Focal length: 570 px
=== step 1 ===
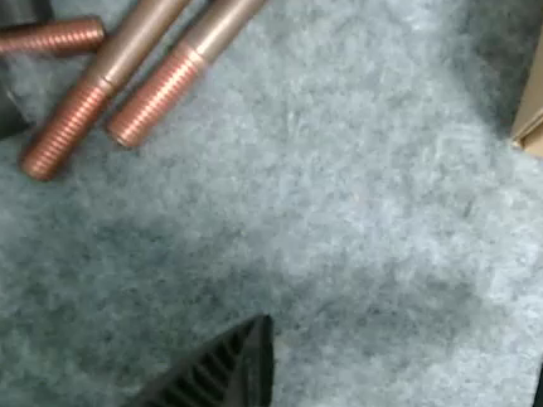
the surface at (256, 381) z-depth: 112 millimeters
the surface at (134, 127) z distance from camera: 139 millimeters
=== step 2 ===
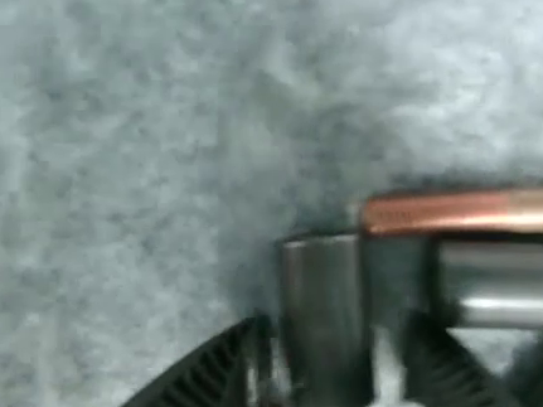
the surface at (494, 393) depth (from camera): 91 millimeters
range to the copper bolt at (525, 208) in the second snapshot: 107 millimeters
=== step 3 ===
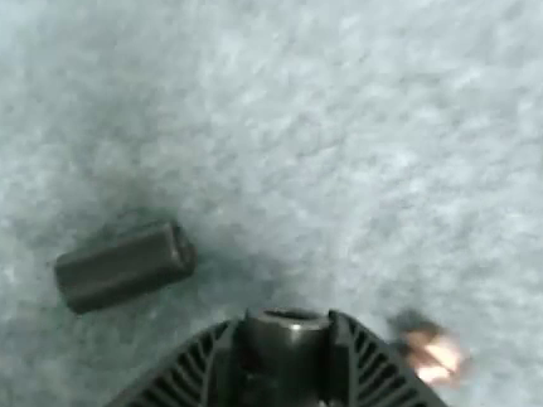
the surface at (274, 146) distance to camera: 172 millimeters
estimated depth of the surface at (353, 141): 169 millimeters
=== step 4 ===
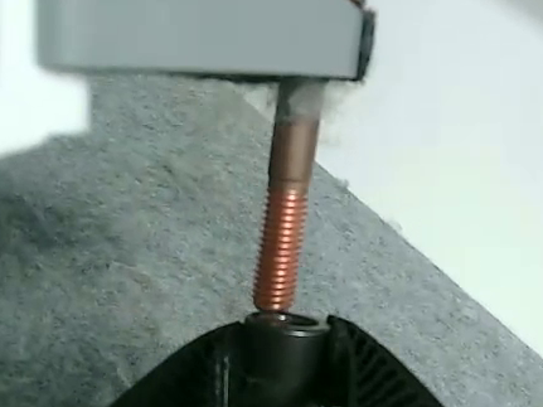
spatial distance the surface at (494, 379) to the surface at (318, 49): 356 millimeters
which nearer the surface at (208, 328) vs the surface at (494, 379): the surface at (208, 328)
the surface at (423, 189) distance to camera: 474 millimeters
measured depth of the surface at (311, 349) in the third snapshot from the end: 106 millimeters
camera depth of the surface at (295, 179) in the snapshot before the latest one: 168 millimeters
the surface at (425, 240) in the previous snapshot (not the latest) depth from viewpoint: 158 millimeters
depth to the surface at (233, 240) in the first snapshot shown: 137 millimeters
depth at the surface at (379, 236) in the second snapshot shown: 112 millimeters
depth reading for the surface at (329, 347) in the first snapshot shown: 131 millimeters
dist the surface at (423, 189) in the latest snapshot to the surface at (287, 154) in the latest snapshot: 379 millimeters
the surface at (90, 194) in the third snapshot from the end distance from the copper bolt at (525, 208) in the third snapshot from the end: 85 millimeters
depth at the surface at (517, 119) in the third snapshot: 164 millimeters
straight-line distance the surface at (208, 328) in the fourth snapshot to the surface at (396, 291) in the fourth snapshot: 170 millimeters
